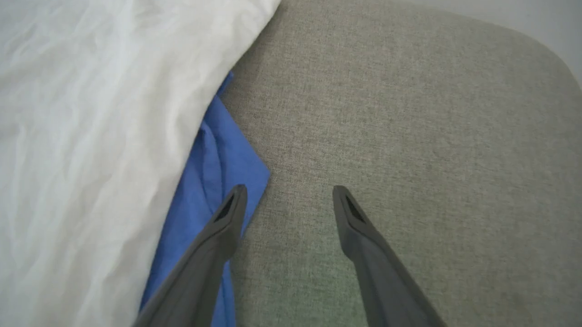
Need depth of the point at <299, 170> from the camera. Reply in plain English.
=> The distance from the camera to the point at <299, 170> comes out to 12.6 cm.
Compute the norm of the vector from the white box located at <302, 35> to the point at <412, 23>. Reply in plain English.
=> I can't spot any white box.
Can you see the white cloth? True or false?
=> true
